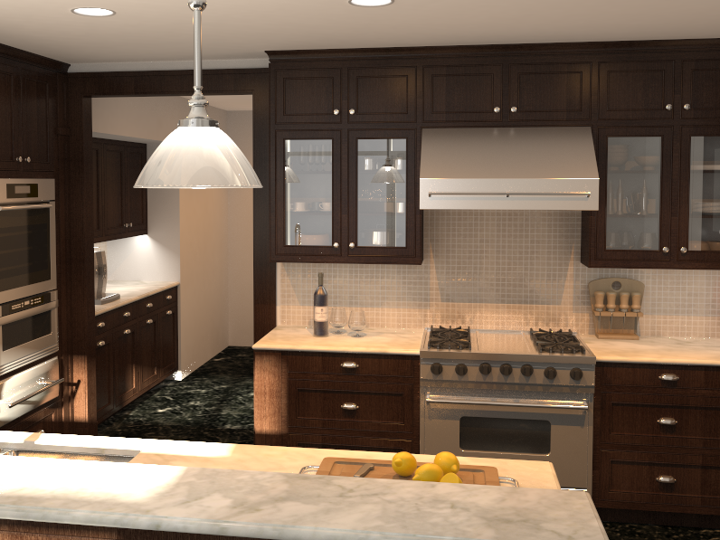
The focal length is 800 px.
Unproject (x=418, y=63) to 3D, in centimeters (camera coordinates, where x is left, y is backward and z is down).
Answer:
(-33, -453, -118)

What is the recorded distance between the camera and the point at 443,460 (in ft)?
8.02

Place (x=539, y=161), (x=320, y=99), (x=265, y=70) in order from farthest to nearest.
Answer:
(x=265, y=70), (x=320, y=99), (x=539, y=161)

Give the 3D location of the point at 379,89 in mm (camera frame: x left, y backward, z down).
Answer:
(-113, -4583, -1048)

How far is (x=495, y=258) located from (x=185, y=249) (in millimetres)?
3466

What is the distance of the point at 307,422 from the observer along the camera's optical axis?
14.9 feet

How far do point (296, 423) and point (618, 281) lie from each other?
2.07 metres

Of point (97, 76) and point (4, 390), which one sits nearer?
point (4, 390)

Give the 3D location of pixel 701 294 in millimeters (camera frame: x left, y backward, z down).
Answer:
(-1991, -4780, 138)

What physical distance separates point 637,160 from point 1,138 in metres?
3.55

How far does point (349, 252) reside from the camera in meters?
4.70

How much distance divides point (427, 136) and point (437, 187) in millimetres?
388

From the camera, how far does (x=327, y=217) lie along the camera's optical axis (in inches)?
185

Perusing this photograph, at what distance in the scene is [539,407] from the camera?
4.30 metres

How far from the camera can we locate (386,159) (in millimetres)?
4621

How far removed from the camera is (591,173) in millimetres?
4227

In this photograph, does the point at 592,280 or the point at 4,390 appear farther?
the point at 592,280

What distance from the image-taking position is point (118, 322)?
5.97 meters

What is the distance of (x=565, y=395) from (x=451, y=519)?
2697mm

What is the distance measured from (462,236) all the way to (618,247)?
2.96ft

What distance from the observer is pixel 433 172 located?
4332 millimetres

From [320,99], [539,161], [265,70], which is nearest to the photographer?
[539,161]

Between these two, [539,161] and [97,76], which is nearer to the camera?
[539,161]
